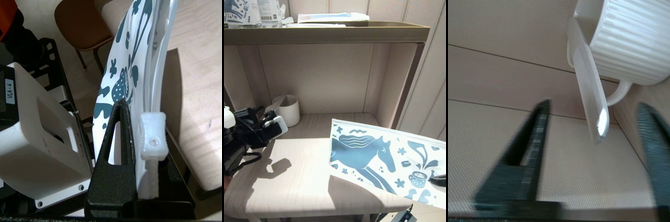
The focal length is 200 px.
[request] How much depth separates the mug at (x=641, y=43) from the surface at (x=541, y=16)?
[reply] About 6 centimeters further away.
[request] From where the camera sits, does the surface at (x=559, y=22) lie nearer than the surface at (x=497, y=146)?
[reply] Nope.
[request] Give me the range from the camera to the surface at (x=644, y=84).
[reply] Estimated at 23 centimeters.
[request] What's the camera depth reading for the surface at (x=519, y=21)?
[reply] It's 24 centimeters away.
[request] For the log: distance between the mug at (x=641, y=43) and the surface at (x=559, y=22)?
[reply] Close to 11 centimeters.
